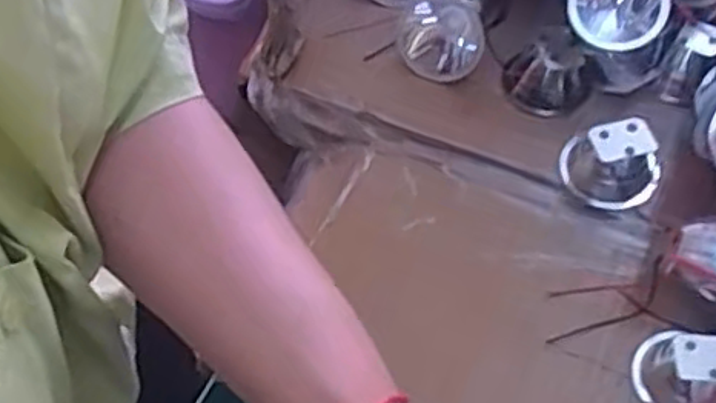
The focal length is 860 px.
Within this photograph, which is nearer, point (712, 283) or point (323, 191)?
point (712, 283)

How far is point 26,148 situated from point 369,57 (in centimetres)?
22.7

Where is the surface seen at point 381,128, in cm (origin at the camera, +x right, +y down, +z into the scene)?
(1.1, -3.6, 43.7)

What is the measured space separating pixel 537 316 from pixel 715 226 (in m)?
0.080

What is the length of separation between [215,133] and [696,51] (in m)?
0.246

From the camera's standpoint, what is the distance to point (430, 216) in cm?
41.5

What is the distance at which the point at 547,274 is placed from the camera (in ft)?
1.286

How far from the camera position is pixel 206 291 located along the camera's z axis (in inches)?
11.67

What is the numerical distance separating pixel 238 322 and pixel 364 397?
0.053 meters

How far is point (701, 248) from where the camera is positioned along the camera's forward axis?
0.365 metres

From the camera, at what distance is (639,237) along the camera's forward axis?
401 mm

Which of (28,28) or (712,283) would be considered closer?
(28,28)

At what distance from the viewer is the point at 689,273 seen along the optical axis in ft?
1.199

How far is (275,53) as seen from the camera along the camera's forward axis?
1.477 ft

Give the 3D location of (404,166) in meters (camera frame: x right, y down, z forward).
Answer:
(0.022, -0.016, 0.429)

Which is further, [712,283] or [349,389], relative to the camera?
[712,283]

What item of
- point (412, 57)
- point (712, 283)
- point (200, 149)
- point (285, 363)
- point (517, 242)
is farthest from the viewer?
point (412, 57)

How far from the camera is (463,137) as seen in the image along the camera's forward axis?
43.3cm

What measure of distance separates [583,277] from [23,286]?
0.788 feet

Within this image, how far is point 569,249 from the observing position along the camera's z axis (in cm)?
39.9

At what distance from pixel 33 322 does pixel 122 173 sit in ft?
0.214

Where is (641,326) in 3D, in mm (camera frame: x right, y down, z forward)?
(121, 54, 374)

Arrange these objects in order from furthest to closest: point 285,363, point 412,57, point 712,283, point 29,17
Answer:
point 412,57
point 712,283
point 285,363
point 29,17
